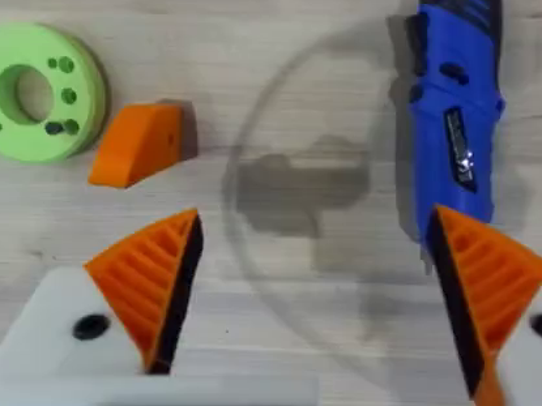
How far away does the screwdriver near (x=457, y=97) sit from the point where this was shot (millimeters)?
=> About 263 mm
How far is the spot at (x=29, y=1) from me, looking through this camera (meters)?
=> About 0.321 m
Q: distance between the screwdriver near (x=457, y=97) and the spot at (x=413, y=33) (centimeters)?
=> About 4.8 cm
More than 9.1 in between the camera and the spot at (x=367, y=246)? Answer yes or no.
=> Yes
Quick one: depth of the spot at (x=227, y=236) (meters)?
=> About 0.342 m
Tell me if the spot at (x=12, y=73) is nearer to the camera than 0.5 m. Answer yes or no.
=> Yes
